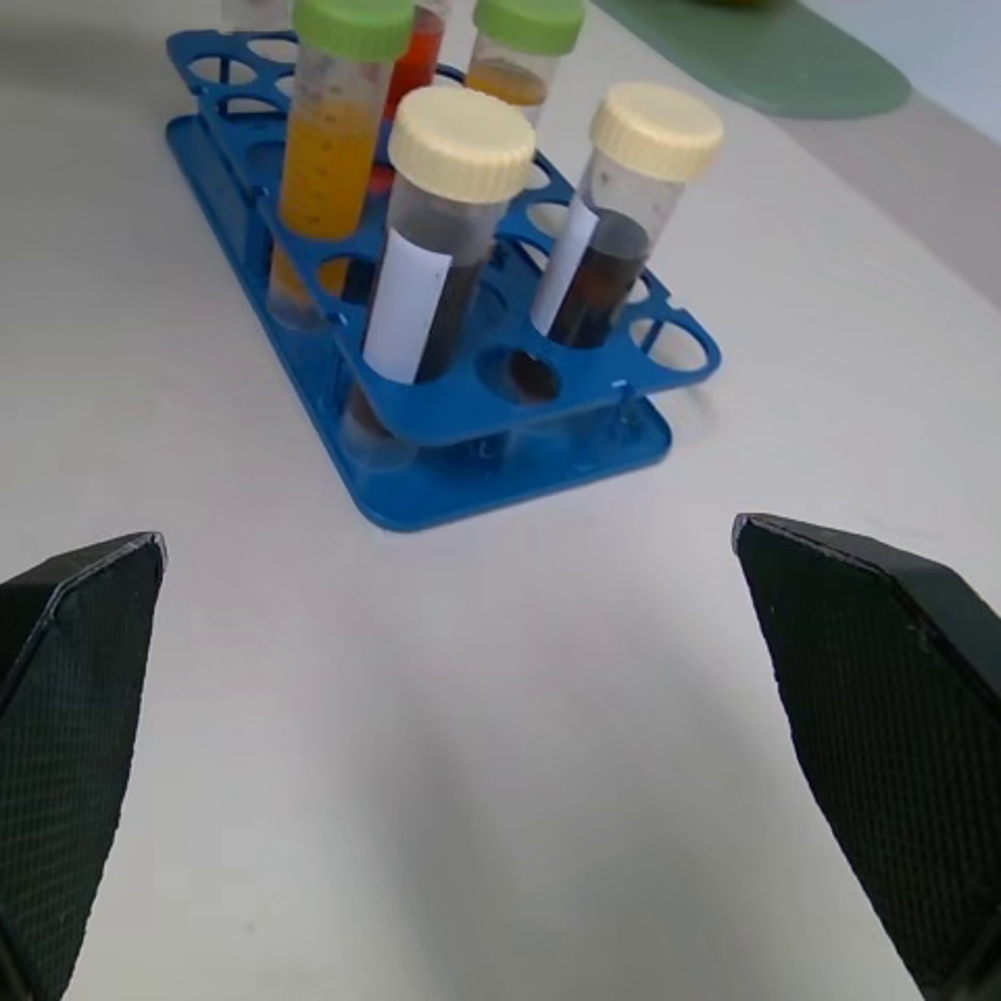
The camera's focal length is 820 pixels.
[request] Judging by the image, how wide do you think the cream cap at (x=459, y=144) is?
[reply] Approx. 3.3 centimeters.
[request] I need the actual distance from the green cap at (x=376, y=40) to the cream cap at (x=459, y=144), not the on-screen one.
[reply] Approx. 6.5 centimeters.
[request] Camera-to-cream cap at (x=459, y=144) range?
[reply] Approx. 18.6 centimeters.
